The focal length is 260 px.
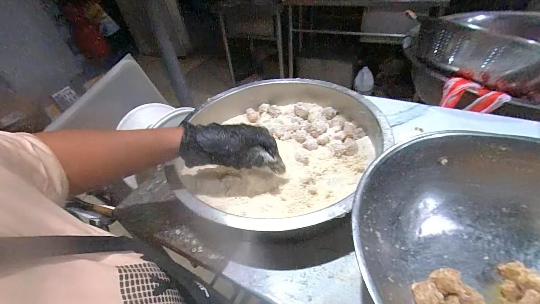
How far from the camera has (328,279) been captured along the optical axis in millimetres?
335

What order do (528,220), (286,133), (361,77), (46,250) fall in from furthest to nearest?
(361,77), (286,133), (528,220), (46,250)

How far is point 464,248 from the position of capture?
0.341 meters

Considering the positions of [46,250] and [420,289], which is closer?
[46,250]

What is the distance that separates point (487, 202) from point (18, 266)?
48.7cm

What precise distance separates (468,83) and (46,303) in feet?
2.521

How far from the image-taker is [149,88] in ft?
2.469

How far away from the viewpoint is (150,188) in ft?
1.591

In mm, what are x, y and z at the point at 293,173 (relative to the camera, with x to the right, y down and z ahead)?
(40, 38, 443)

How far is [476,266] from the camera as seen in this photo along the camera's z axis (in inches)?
12.89

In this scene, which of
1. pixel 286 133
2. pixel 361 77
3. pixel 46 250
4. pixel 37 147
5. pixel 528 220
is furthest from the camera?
pixel 361 77

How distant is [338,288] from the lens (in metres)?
0.326

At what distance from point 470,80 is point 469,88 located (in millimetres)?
33

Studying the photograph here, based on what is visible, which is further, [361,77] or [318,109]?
[361,77]

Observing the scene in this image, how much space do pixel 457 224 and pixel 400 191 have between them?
0.317 feet

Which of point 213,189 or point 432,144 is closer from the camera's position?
point 432,144

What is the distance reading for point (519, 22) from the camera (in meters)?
0.825

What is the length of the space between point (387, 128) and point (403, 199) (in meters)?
0.128

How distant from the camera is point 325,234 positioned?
36.3cm

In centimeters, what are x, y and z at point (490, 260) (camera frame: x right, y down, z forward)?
(28.4, 14.0, 32.9)

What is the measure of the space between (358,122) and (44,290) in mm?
508

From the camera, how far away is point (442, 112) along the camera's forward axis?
54.8 centimetres

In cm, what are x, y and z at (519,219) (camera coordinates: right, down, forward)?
(32.7, 8.8, 33.5)
